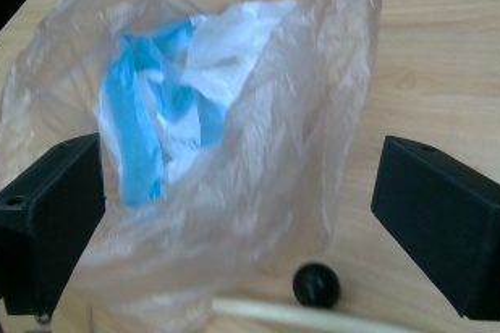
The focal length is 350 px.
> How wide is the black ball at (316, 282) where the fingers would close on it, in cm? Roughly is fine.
about 2 centimetres
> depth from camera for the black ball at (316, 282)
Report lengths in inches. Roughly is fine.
about 7 inches
